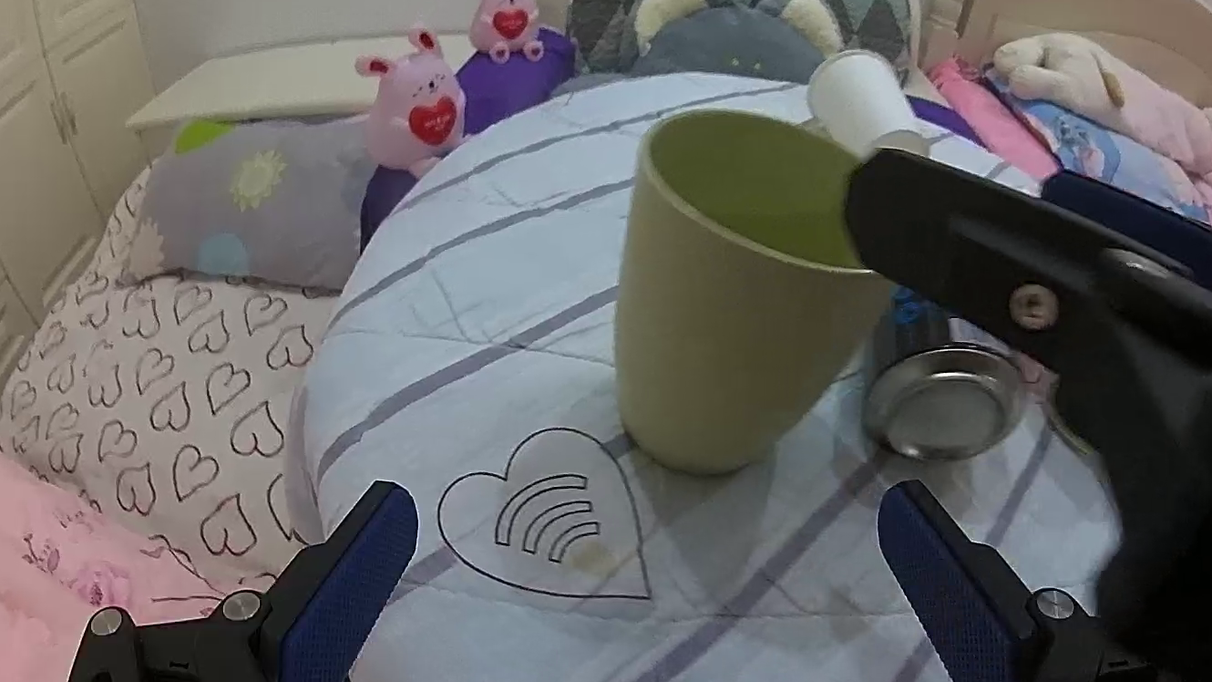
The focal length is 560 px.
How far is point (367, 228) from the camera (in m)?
0.555
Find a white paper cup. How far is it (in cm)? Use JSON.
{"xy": [856, 97], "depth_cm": 33.6}
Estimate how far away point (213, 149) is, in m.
0.788
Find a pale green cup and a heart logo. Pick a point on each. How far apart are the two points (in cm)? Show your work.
Pale green cup: at (744, 303), depth ~ 12.4 cm
Heart logo: at (552, 524), depth ~ 16.8 cm
Difference in the image plane ~ 8.5 cm
Depth difference = 16.8 - 12.4 = 4.4 cm
Straight-line distance = sqrt(difference in the image plane**2 + depth difference**2) = sqrt(8.5**2 + 4.4**2) = 9.6 cm
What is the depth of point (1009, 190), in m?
0.057
